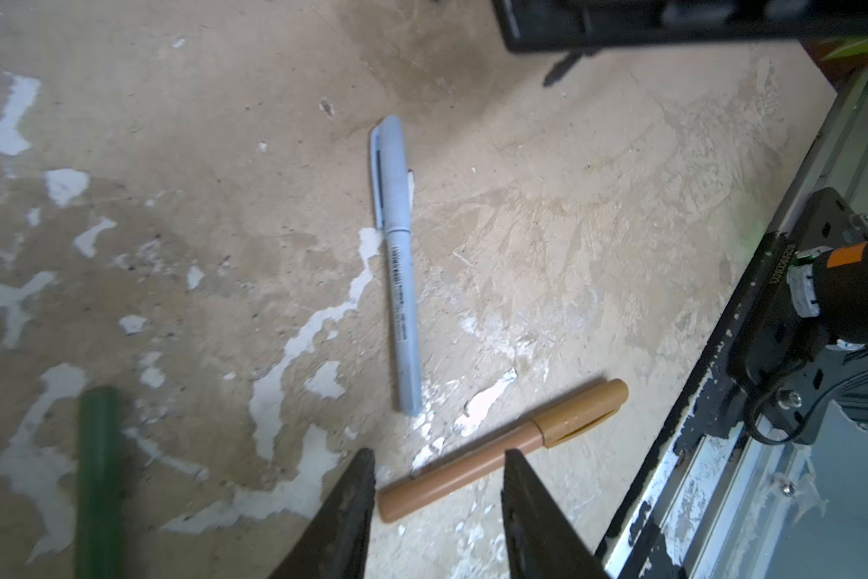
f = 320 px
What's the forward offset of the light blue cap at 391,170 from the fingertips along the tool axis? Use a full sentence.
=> The approach-axis offset between the TCP and the light blue cap at 391,170 is 0.106 metres.
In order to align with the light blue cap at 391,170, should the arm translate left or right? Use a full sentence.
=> Relative to my fingers, the light blue cap at 391,170 is on my left.
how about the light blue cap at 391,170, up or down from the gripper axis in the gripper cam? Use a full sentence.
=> Seen from the hand camera, aiming at the light blue cap at 391,170 calls for a shift up.
